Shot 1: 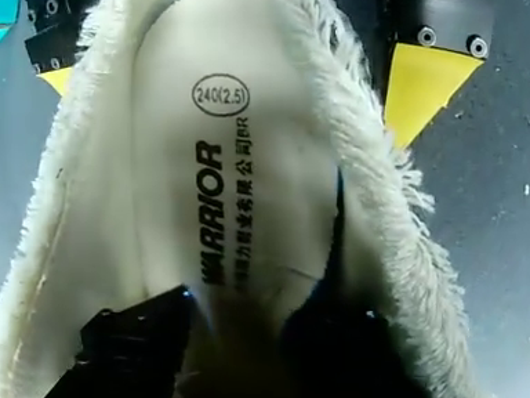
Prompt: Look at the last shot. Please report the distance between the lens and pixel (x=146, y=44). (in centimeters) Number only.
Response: 6.9

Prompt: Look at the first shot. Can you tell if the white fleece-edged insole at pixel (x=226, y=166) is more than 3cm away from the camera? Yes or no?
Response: Yes.

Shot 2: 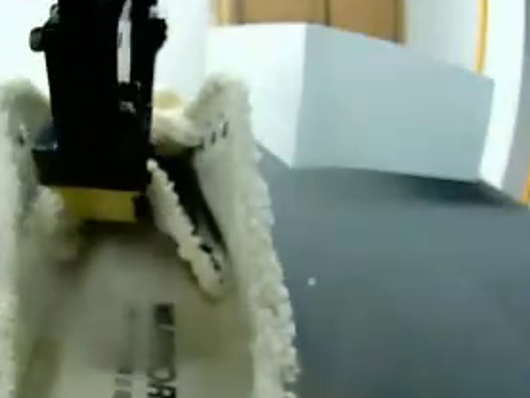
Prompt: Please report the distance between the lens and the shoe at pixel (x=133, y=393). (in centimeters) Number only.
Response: 9.4

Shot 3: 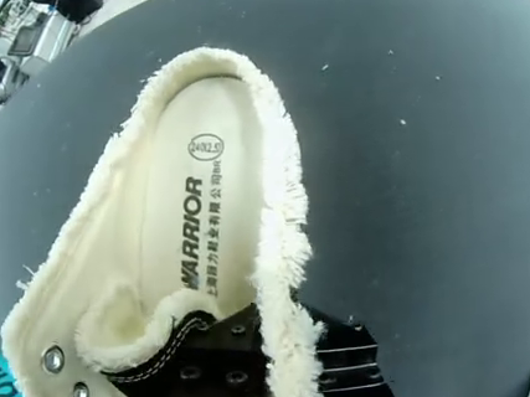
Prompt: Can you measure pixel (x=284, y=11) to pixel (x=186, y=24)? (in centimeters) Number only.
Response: 7.0

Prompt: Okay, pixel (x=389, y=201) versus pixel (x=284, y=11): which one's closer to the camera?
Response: pixel (x=389, y=201)

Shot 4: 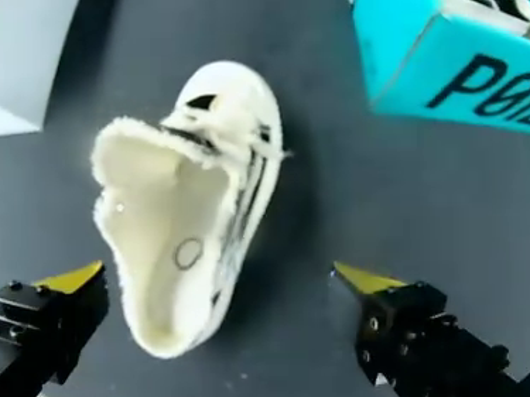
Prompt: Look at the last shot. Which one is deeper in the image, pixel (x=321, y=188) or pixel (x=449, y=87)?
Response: pixel (x=321, y=188)

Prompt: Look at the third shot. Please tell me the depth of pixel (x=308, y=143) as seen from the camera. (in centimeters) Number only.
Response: 13.0

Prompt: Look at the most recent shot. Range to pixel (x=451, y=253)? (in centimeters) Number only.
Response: 26.3

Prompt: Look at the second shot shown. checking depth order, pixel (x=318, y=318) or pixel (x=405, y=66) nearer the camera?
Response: pixel (x=318, y=318)

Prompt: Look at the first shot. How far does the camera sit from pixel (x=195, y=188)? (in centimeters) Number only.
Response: 8.3

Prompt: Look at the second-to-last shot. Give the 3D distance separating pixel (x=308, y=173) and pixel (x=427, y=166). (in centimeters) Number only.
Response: 6.6

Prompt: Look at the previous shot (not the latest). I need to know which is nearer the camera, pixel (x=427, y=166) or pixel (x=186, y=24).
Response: pixel (x=427, y=166)

